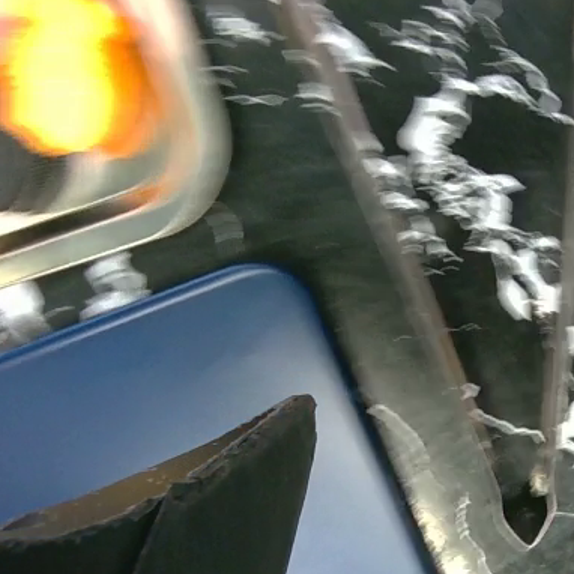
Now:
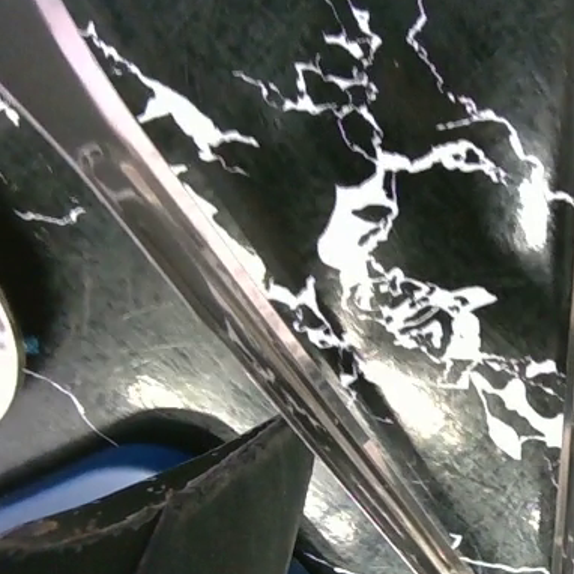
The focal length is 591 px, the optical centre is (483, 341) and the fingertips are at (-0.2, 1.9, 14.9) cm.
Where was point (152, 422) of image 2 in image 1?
[277, 252]
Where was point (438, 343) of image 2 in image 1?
[477, 213]
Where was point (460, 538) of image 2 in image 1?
[477, 389]
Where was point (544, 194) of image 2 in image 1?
[558, 116]
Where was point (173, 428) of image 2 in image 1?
[289, 259]
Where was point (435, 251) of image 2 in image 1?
[482, 146]
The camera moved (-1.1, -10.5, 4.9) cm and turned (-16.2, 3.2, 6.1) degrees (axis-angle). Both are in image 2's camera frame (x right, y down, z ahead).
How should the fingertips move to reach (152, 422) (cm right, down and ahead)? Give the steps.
In image 1: (277, 252)
Lens distortion: small
Corrected for the turn = (277, 252) rotated by (16.2, -3.2, -6.1) degrees = (201, 92)
Parallax in y = 92 − 422 = -330 px
Pixels from centre = 92 − 341 = -249 px
Depth = (focal length × move down − pixels from centre × move ahead) ÷ parallax = (591 × (-10.5) − (-249) × 4.9) ÷ (-330) = (-6205.5 − (-1220.1)) ÷ (-330) = -4985.4 ÷ (-330) = 15.1 cm
Right of the camera = (x − centre x) × depth ÷ focal length = (152 − 483) × 15.1 ÷ 591 = -8.5 cm
Down from the camera = (y − centre y) × depth ÷ focal length = (422 − 341) × 15.1 ÷ 591 = 2.1 cm
Offset = (right, down, depth) − fingertips = (-8.5, 2.1, 15.1) − (-0.2, 1.9, 14.9) = (-8.3, 0.2, 0.2) cm
Between the fingers? no
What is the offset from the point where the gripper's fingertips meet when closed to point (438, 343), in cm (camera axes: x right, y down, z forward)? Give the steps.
In image 1: (477, 213)
Lens distortion: small
Corrected for the turn = (477, 213) rotated by (16.2, -3.2, -6.1) degrees = (416, 24)
Parallax in y = 24 − 343 = -319 px
Pixels from centre = 24 − 341 = -317 px
Depth = (focal length × move down − pixels from centre × move ahead) ÷ parallax = (591 × (-10.5) − (-317) × 4.9) ÷ (-319) = (-6205.5 − (-1553.3)) ÷ (-319) = -4652.2 ÷ (-319) = 14.6 cm
Right of the camera = (x − centre x) × depth ÷ focal length = (438 − 483) × 14.6 ÷ 591 = -1.1 cm
Down from the camera = (y − centre y) × depth ÷ focal length = (343 − 341) × 14.6 ÷ 591 = 0.0 cm
Offset = (right, down, depth) − fingertips = (-1.1, 0.0, 14.6) − (-0.2, 1.9, 14.9) = (-0.9, -1.9, -0.3) cm
Between the fingers? maybe
